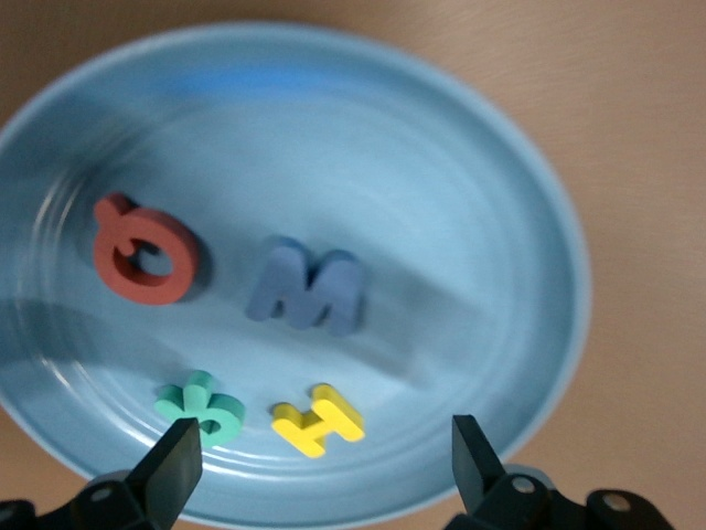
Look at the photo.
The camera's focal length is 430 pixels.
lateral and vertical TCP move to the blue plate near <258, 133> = 1.8 cm left, then 10.3 cm up
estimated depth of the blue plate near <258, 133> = 12.6 cm
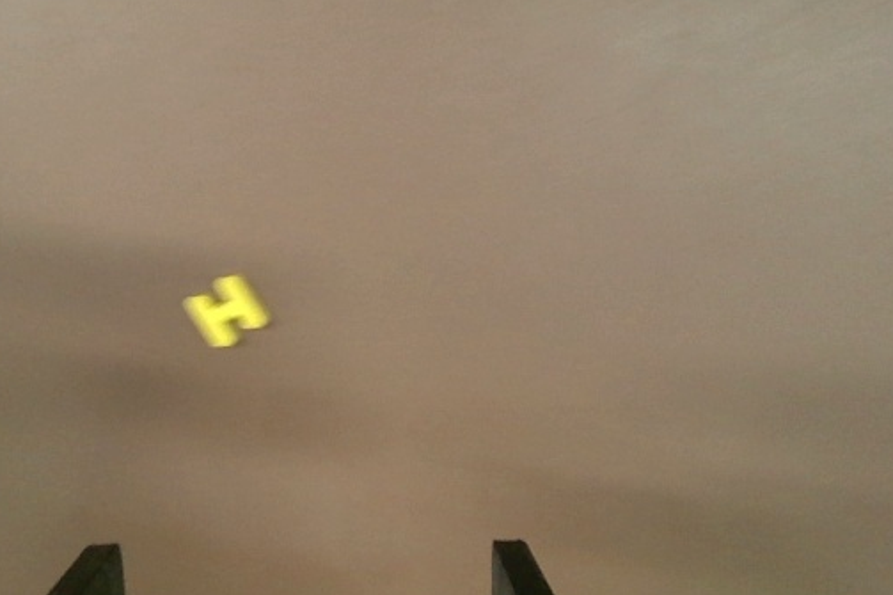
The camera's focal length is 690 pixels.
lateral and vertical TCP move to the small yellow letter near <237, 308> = 5.0 cm left, then 3.4 cm up
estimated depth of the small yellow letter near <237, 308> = 37.2 cm
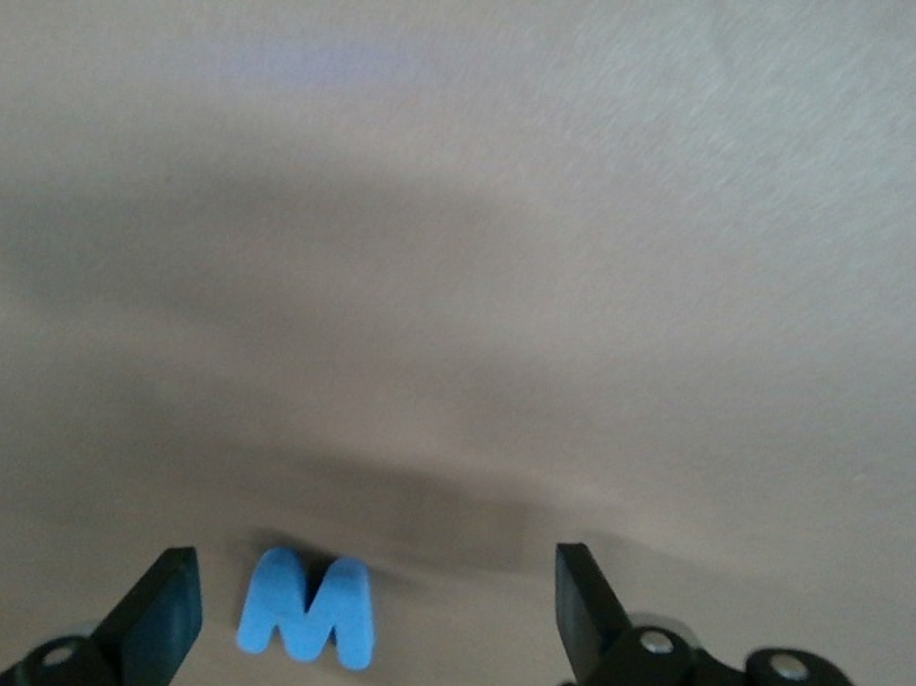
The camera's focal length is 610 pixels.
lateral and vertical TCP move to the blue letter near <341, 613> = 1.0 cm left, then 1.4 cm down
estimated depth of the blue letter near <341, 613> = 16.0 cm
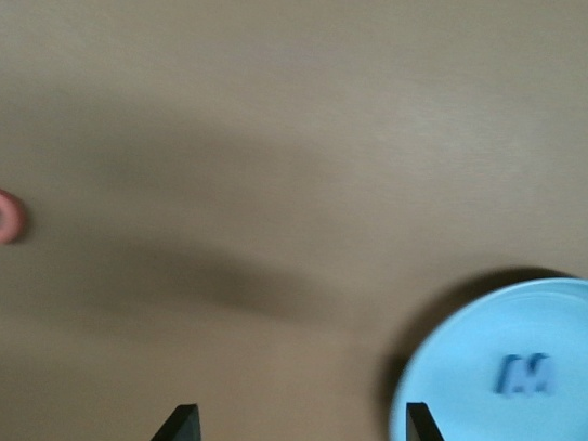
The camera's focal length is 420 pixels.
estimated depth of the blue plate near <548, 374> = 28.8 cm
